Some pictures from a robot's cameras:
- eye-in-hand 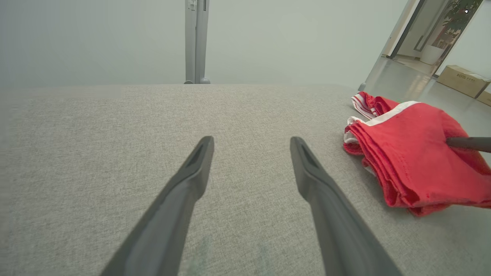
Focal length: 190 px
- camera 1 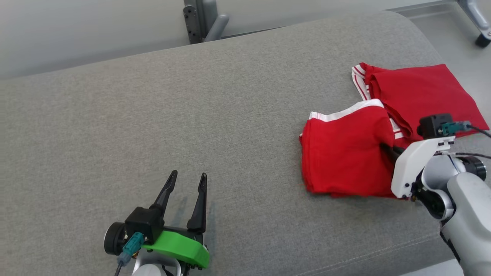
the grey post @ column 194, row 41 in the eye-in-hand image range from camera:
62 centimeters
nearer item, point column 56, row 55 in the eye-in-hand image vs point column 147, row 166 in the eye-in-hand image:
Point column 147, row 166 in the eye-in-hand image
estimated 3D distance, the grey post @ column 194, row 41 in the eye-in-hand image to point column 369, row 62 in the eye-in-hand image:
95 centimeters
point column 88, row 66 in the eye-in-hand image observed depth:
53 centimeters
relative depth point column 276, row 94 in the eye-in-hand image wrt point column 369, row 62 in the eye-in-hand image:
-62 centimeters
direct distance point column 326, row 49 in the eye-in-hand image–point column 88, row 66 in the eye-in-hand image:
92 centimeters
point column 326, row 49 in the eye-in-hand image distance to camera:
86 centimeters
